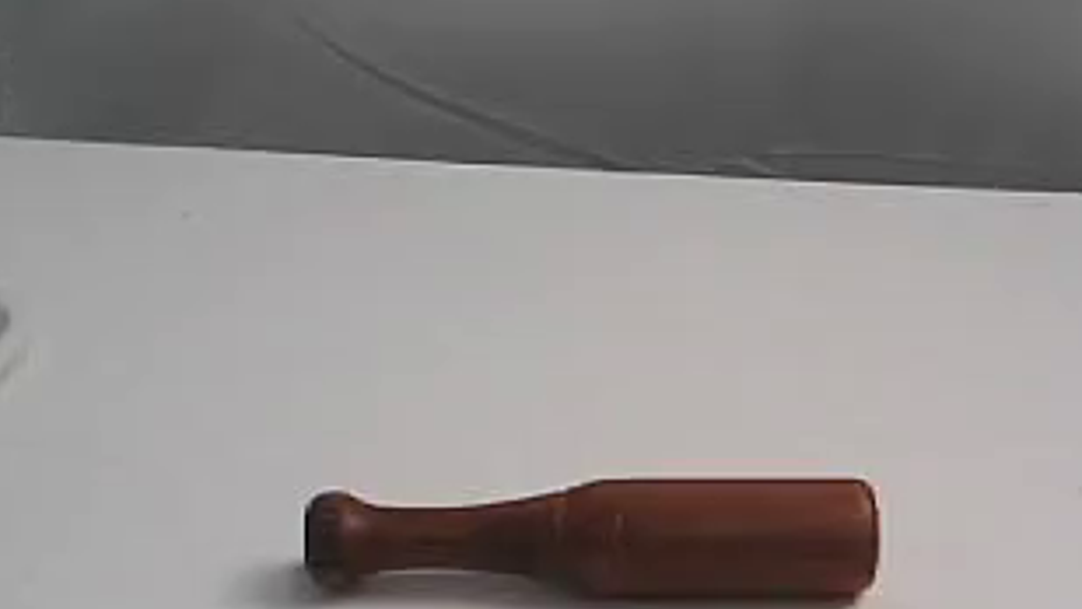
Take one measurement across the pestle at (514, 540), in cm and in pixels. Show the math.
Actual size ≈ 14.7 cm
Endpoints: (306, 540), (877, 540)
Apparent size = 877 - 306 = 571 px
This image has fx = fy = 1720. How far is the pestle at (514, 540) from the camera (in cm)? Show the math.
Depth = focal length · actual size / apparent size = 1720 · 14.7 / 571 = 44.3 cm
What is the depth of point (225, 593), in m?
0.449
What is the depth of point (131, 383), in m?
0.534
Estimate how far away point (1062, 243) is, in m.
0.671
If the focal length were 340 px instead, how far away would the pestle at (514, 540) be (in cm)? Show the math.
Depth = focal length · actual size / apparent size = 340 · 14.7 / 571 = 8.8 cm
